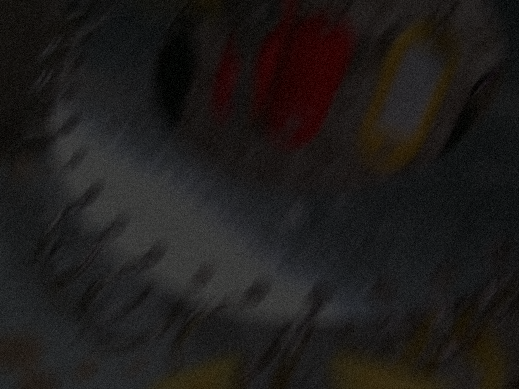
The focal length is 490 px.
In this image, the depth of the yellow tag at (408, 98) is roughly 15.6 centimetres.
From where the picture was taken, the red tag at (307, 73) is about 16.3 centimetres away.
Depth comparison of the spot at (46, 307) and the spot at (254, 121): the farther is the spot at (46, 307).
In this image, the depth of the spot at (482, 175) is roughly 9.4 centimetres.
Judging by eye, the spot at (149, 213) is 10.3 centimetres from the camera.
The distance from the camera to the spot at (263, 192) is 10.0 centimetres.
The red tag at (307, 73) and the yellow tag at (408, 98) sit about 3.4 centimetres from each other.
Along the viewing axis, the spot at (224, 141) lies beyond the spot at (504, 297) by 74.0 centimetres.
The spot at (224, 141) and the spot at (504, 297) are 75.5 centimetres apart.
